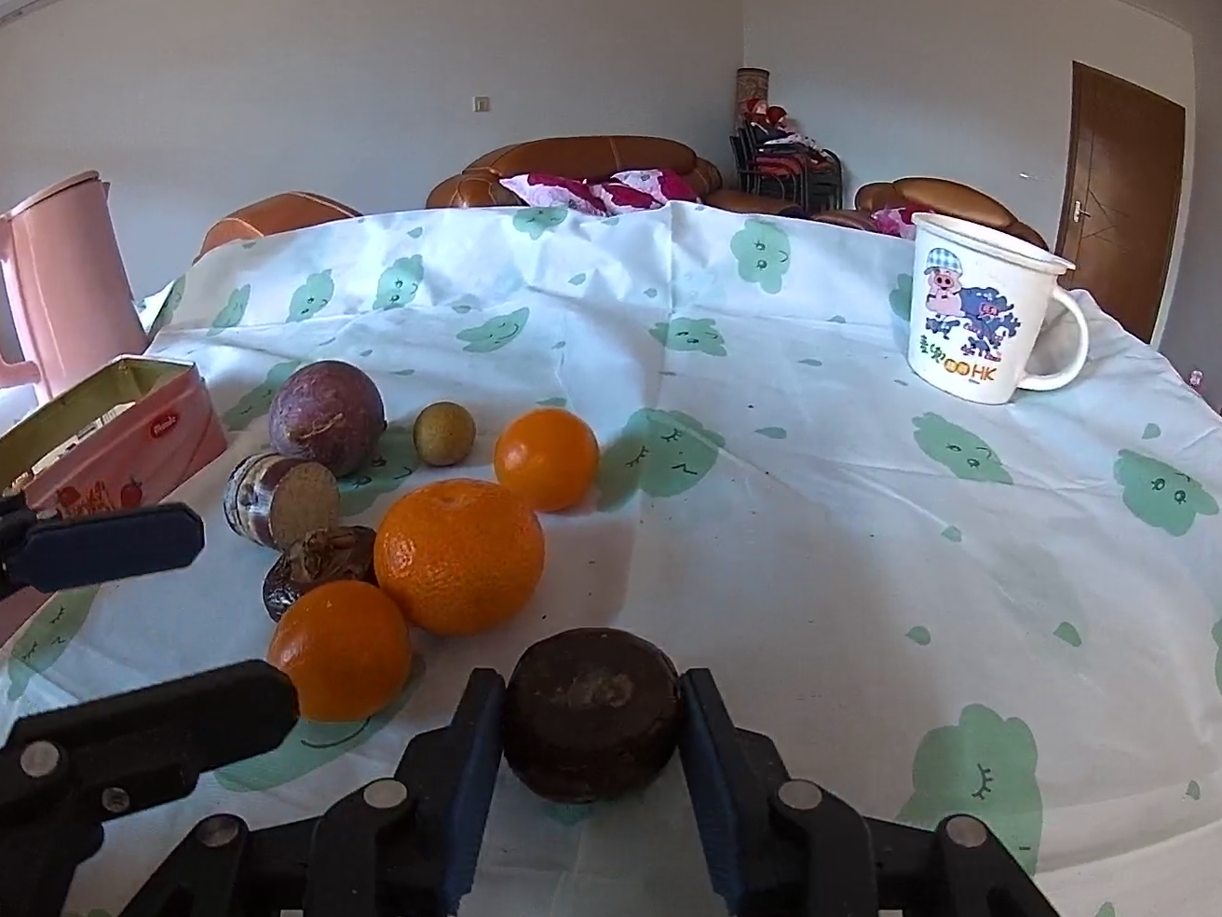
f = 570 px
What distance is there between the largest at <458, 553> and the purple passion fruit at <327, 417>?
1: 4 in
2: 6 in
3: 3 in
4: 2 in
1
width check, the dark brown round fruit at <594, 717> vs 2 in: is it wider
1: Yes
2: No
2
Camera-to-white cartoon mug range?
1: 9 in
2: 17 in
1
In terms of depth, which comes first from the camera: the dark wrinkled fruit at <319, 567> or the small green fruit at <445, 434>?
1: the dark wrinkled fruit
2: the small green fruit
1
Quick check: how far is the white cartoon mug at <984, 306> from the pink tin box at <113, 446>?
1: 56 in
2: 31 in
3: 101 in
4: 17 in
4
